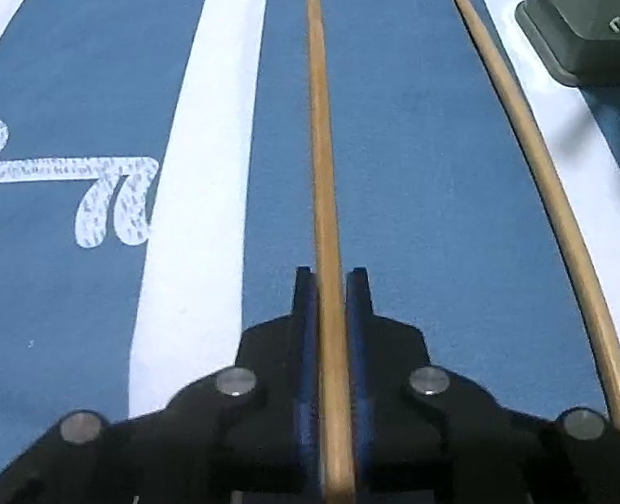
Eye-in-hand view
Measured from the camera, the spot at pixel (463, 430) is 2.9in away.
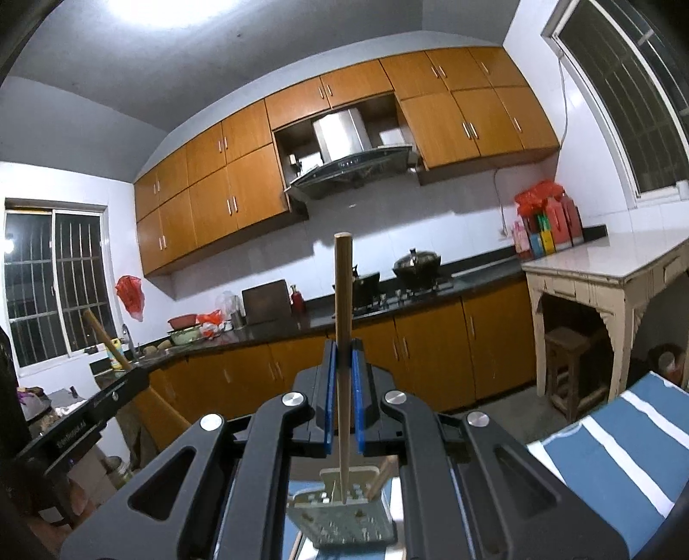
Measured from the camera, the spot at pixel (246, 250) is 85.0in away.
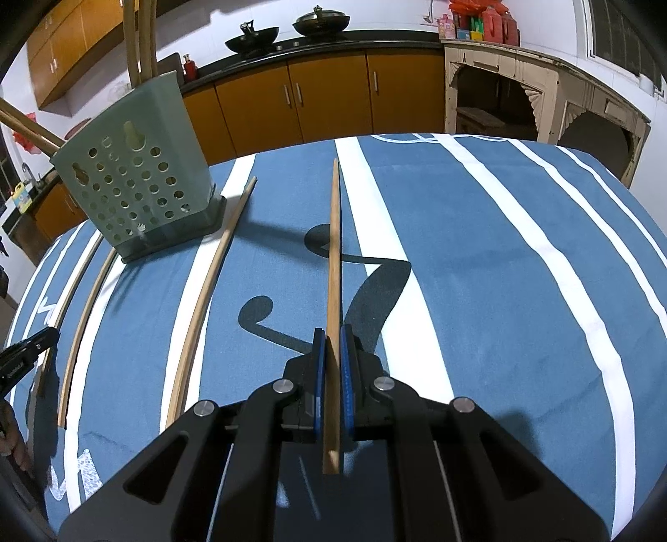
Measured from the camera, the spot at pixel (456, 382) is 4.2in away.
